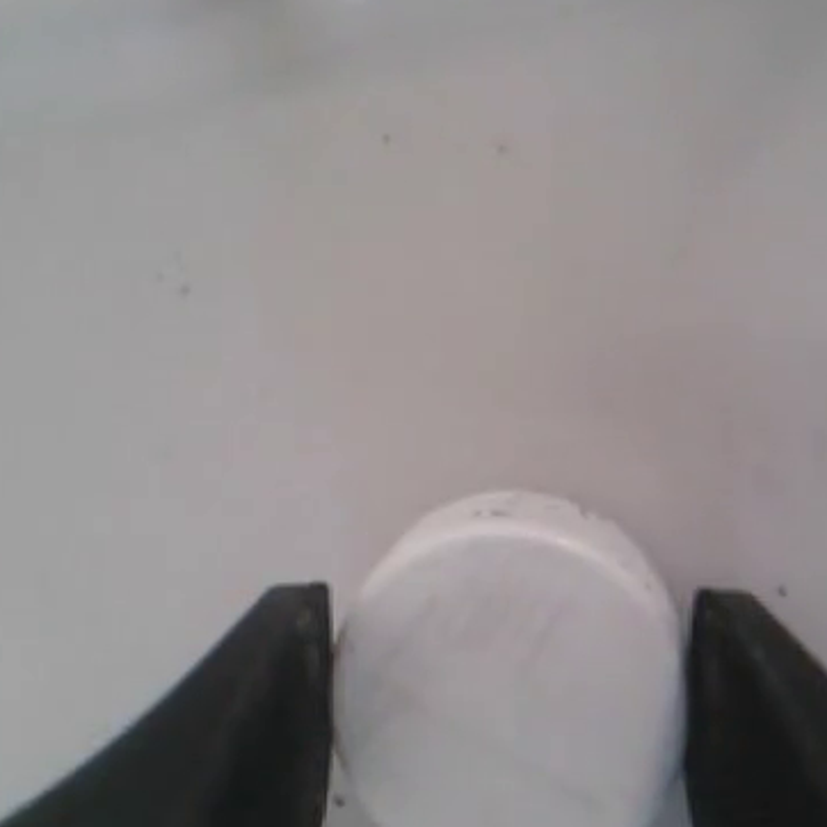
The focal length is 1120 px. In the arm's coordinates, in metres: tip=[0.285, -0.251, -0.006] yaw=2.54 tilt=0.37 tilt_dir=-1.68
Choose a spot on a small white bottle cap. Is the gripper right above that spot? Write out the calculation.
Small white bottle cap: pixel (510, 711)
Where the gripper would land: (525, 674)
Offset right in the picture ≈ 0.001 m
Offset up in the picture ≈ 0.001 m
Picture right, in the arm's axes = (cos(yaw), sin(yaw)) = (cos(2.54), sin(2.54)) = (-0.824, 0.566)
Picture up, in the arm's axes = (-sin(yaw), cos(yaw)) = (-0.566, -0.824)
Move = offset right × picture right + offset up × picture up = 0.001 × (-0.824, 0.566) + 0.001 × (-0.566, -0.824) = (-0.001, 0.000) m
Goal = tip + move = (0.285, -0.251) + (-0.001, 0.000) = (0.284, -0.251) m
Distance to move = √((-0.001)² + 0.000²) = 0.001 m
Lined up (within 0.02 m)? 0.001 < 0.02, so yes
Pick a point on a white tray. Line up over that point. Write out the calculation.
White tray: pixel (812, 220)
Where the gripper would land: (525, 674)
Offset right in the picture ≈ 0.031 m
Offset up in the picture ≈ 0.049 m
Picture right, in the arm's axes = (cos(yaw), sin(yaw)) = (cos(2.54), sin(2.54)) = (-0.824, 0.566)
Picture up, in the arm's axes = (-sin(yaw), cos(yaw)) = (-0.566, -0.824)
Move = offset right × picture right + offset up × picture up = 0.031 × (-0.824, 0.566) + 0.049 × (-0.566, -0.824) = (-0.053, -0.023) m
Goal = tip + move = (0.285, -0.251) + (-0.053, -0.023) = (0.232, -0.274) m
Distance to move = √((-0.053)² + (-0.023)²) = 0.058 m
Already lined up (within 0.02 m)? 0.058 ≥ 0.02, so no
